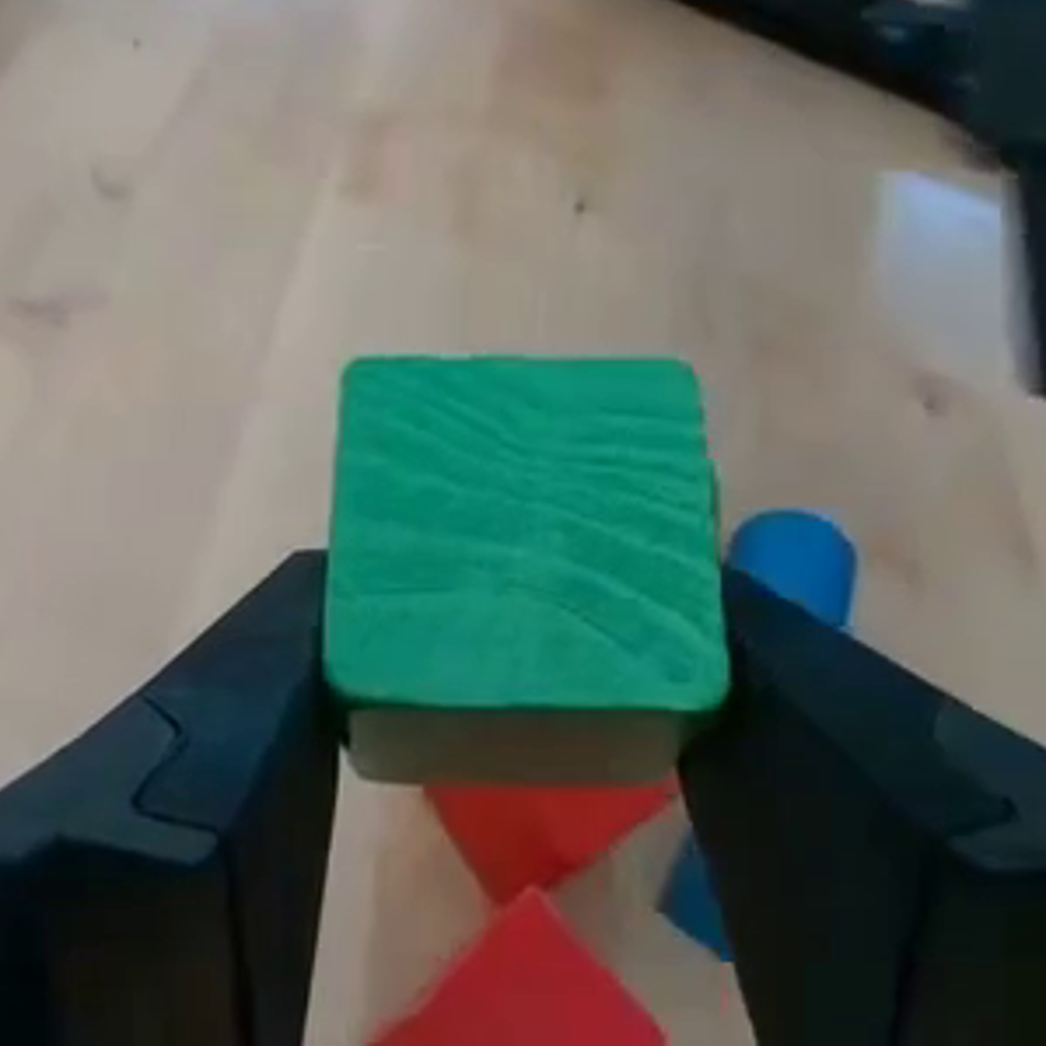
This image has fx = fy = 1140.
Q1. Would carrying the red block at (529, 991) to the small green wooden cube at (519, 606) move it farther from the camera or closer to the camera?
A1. closer

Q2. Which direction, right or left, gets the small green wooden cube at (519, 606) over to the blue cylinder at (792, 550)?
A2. right

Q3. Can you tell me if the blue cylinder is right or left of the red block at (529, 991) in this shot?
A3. right

